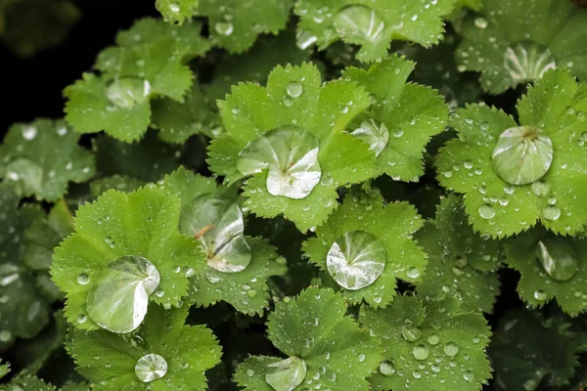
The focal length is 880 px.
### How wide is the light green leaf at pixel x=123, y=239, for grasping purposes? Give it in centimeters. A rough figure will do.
Something like 2 centimeters.

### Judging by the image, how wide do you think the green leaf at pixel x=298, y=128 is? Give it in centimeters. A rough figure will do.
Something like 3 centimeters.

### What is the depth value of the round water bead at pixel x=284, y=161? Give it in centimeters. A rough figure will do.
The depth is 15 centimeters.

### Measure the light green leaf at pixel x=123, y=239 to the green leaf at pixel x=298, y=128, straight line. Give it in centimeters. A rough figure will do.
Best guess: 4 centimeters.

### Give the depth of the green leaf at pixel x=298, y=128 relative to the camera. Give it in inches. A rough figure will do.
About 6 inches from the camera.

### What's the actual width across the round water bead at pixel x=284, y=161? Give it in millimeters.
Looks like 14 millimeters.

